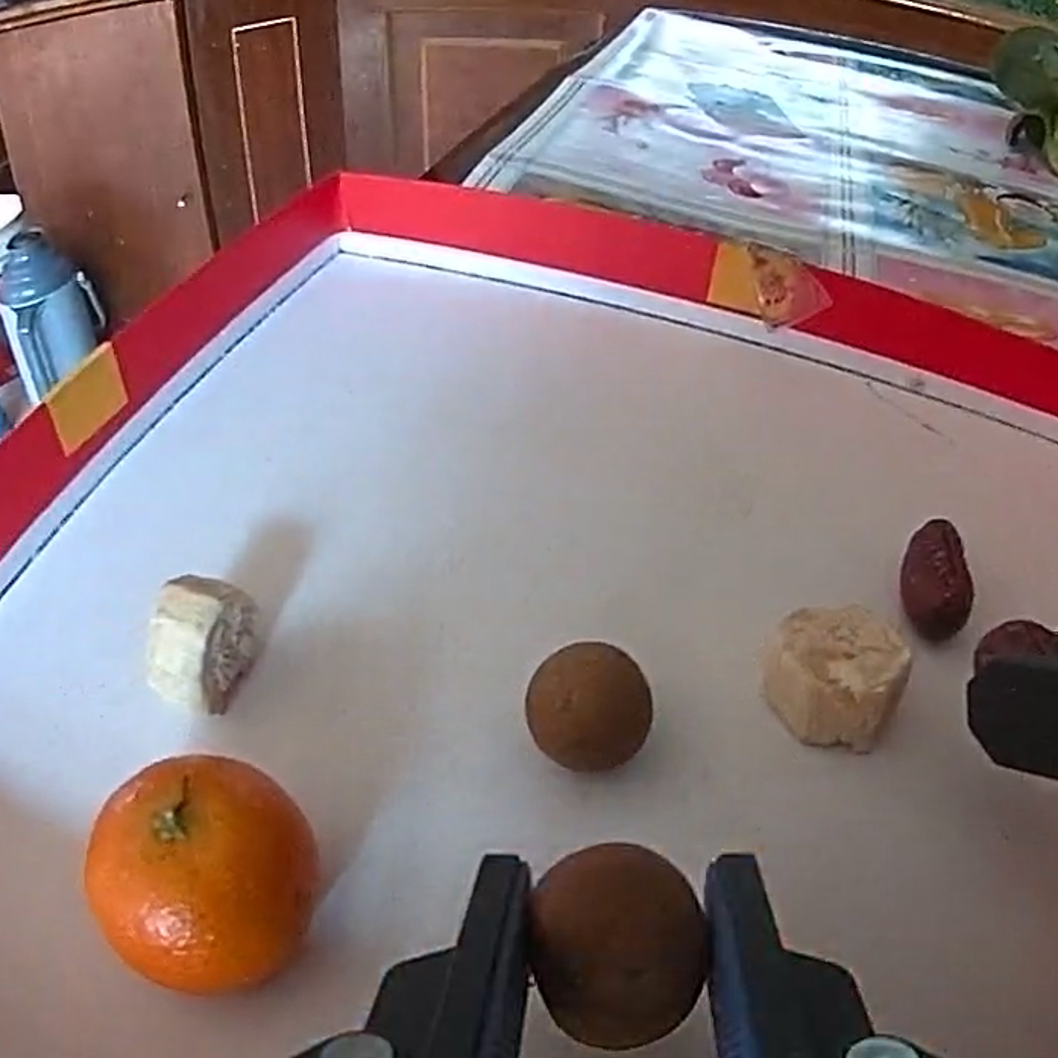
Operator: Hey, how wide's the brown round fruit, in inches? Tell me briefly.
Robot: About 0.8in across.
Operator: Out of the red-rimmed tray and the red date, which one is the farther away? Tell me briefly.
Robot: Probably the red-rimmed tray.
